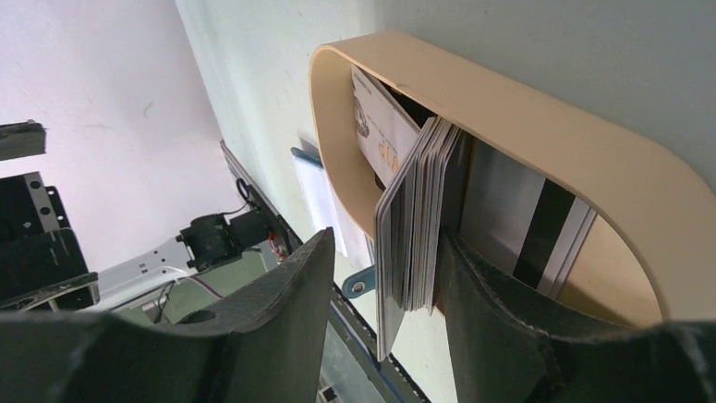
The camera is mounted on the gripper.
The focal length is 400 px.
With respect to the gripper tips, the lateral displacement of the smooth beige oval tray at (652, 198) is 65 millimeters to the right.
